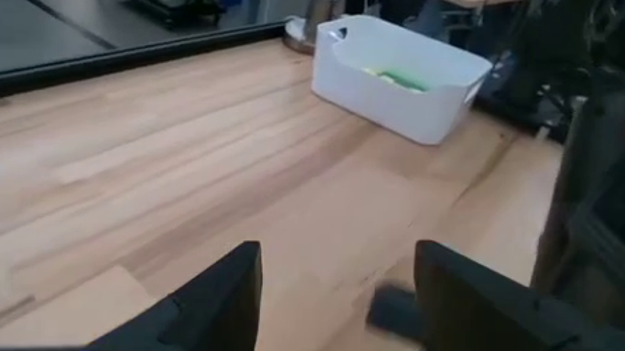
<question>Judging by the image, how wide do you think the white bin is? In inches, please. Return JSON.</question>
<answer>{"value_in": 7.5}</answer>
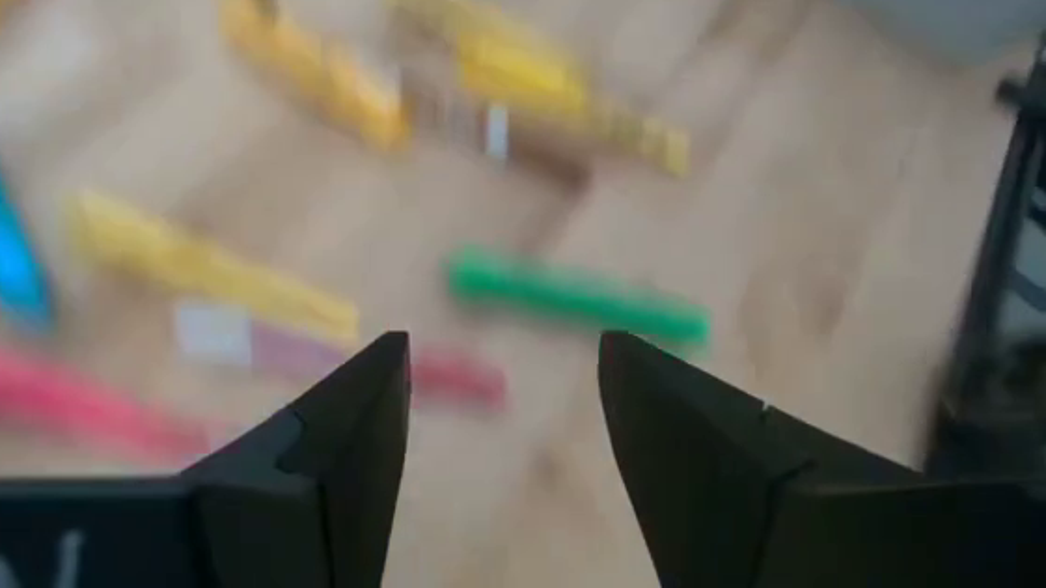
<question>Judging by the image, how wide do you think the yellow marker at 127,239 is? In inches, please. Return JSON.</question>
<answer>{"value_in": 0.9}</answer>
